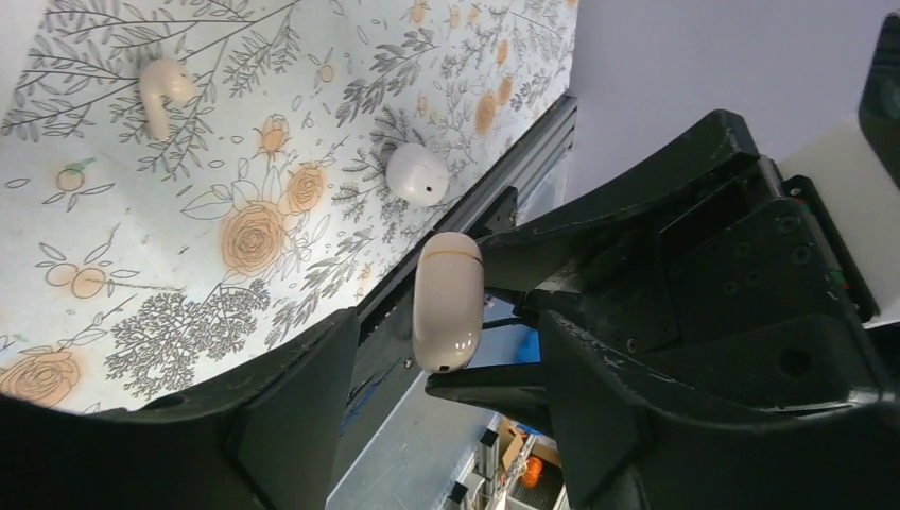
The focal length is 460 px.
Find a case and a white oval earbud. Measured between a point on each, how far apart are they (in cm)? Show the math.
Case: at (447, 302), depth ≈ 14.4 cm
White oval earbud: at (417, 175), depth ≈ 32.1 cm
Offset in the image plane ≈ 7.6 cm
Depth offset = 32.1 − 14.4 = 17.7 cm
Straight-line distance = √(offset in the image plane² + depth offset²) = √(7.6² + 17.7²) = 19.3 cm
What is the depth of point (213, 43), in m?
0.192
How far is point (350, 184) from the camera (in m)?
0.297
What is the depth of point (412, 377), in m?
0.470
